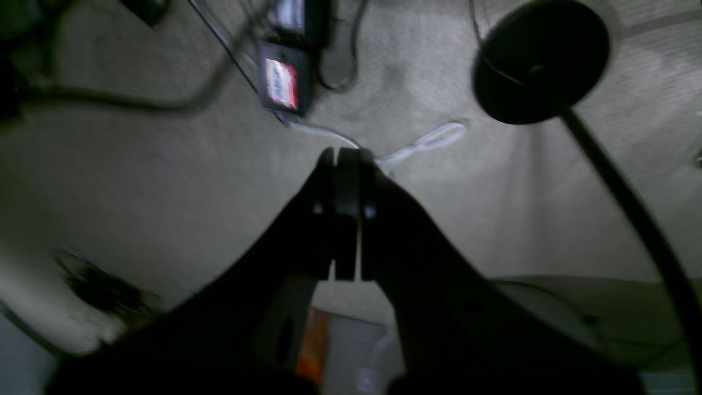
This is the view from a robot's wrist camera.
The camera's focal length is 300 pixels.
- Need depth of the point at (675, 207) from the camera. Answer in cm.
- Depth: 67.7 centimeters.
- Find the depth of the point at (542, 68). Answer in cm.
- The point at (542, 68) sits about 51.3 centimeters away.
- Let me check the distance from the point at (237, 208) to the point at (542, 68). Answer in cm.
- Looks like 83.4 centimeters.
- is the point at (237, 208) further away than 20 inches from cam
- Yes.
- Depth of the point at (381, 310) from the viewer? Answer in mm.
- 1250 millimeters.
